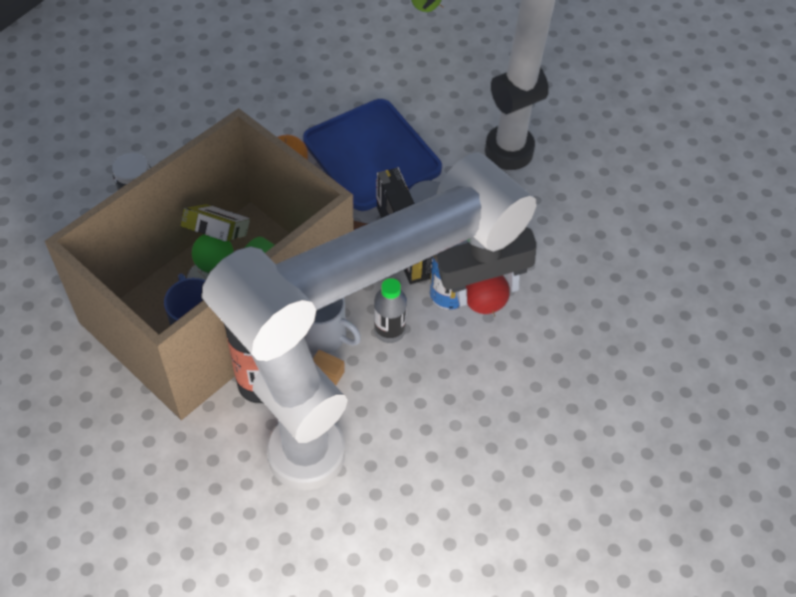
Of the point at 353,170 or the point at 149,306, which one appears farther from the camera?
the point at 353,170

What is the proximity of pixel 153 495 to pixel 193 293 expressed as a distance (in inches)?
12.82

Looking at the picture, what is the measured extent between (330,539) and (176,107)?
3.009ft

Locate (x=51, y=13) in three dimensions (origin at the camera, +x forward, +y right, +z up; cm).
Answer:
(213.1, -70.8, 58.2)

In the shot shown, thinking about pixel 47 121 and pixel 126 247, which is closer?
pixel 126 247

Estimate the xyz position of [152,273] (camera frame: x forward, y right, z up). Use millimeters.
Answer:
(1766, -415, 43)

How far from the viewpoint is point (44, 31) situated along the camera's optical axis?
2.10m

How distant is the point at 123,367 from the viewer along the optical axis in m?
1.67

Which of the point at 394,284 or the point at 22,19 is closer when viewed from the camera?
the point at 394,284

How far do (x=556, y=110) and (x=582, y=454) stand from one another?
2.383 ft

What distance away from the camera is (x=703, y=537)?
1.53m

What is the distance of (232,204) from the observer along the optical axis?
1823 mm

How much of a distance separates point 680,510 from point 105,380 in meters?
0.91

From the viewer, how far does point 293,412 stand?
4.535 feet

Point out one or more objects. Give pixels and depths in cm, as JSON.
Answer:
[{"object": "box", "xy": [215, 222], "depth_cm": 165.1}, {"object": "bottle", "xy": [390, 311], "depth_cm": 163.1}]

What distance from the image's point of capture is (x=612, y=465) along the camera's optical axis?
159.2 cm

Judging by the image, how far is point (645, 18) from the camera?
216.5cm

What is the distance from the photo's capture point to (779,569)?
4.938 ft
